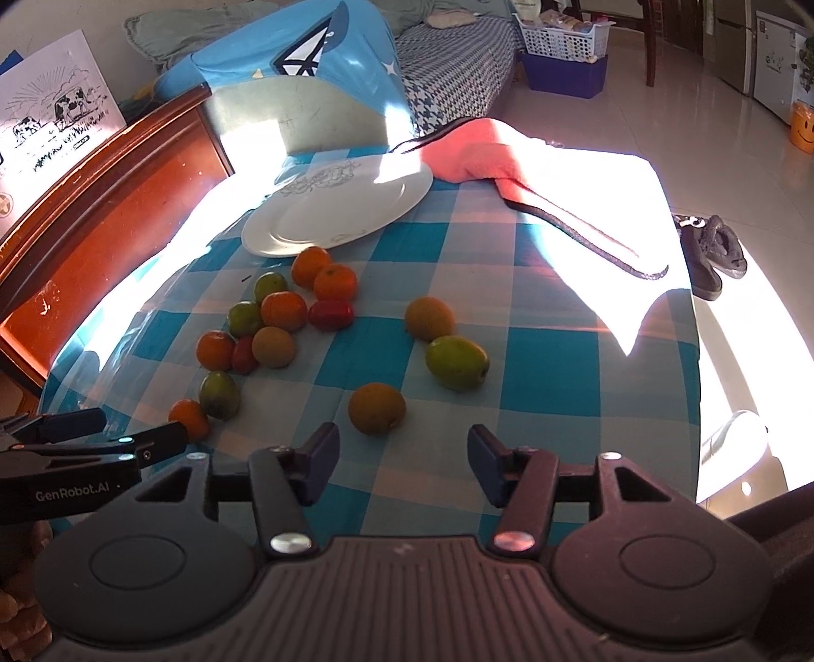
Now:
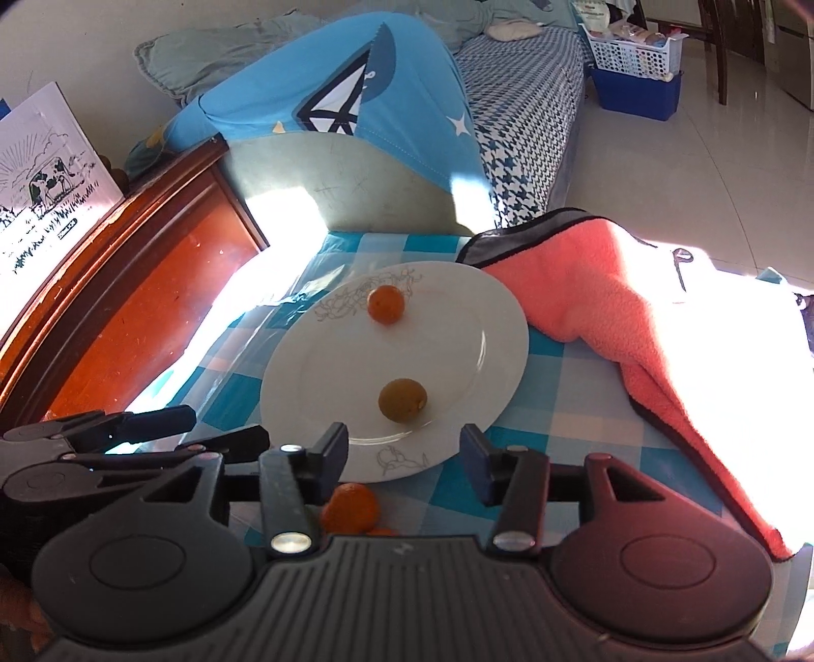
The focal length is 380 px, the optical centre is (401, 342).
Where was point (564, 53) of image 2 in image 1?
[493, 38]
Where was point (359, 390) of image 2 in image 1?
[316, 223]
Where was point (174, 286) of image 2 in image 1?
[163, 194]
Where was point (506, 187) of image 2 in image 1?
[426, 120]
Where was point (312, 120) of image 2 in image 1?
[284, 67]
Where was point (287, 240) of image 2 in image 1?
[253, 166]
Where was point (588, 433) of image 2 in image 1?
[476, 219]
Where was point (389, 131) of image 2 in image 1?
[340, 72]
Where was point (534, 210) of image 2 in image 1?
hidden
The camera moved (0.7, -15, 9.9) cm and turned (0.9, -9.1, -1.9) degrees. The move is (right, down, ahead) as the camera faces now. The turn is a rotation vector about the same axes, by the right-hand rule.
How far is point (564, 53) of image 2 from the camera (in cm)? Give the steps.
In image 1: (493, 38)
Lens distortion: too large to triangulate
Estimated depth ≈ 89.7 cm
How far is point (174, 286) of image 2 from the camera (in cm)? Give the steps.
In image 1: (163, 194)
Lens distortion: too large to triangulate
Estimated depth ≈ 38.9 cm
